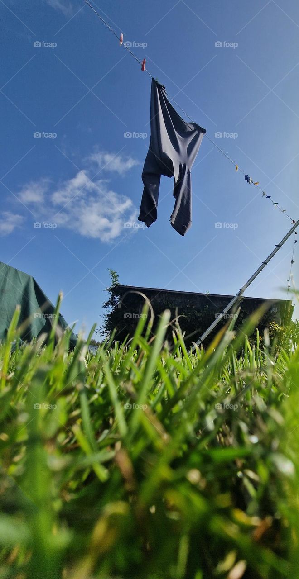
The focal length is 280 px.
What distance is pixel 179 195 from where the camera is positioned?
4336mm

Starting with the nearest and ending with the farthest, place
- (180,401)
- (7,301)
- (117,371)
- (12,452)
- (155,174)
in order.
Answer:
(12,452)
(180,401)
(117,371)
(7,301)
(155,174)

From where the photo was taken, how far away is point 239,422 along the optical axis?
0.78ft

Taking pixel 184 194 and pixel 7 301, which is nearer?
pixel 7 301

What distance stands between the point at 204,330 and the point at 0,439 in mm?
7315

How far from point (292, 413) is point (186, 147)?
523cm

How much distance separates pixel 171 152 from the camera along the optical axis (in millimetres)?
4238

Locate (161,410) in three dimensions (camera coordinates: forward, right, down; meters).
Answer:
(0.22, 0.01, 0.10)

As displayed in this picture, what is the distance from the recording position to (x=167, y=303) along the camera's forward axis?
776cm

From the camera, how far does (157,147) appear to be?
13.1ft

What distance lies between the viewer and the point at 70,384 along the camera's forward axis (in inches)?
12.1

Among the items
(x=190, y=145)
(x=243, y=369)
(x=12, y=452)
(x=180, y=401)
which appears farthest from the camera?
(x=190, y=145)

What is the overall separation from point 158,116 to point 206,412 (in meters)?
4.83

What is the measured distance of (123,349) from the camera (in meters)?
0.61

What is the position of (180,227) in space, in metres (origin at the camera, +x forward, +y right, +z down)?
(4.46, 0.51, -1.00)

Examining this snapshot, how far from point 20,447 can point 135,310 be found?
25.0 ft

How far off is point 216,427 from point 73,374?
0.16 meters

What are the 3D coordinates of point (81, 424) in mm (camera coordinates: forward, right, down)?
(263, -65, 129)

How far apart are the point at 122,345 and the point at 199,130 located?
18.5 feet

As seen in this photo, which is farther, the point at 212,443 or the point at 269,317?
the point at 269,317

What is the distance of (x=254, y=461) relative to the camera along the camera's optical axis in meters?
0.20

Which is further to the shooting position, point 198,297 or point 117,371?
point 198,297

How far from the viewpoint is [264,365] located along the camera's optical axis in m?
0.62
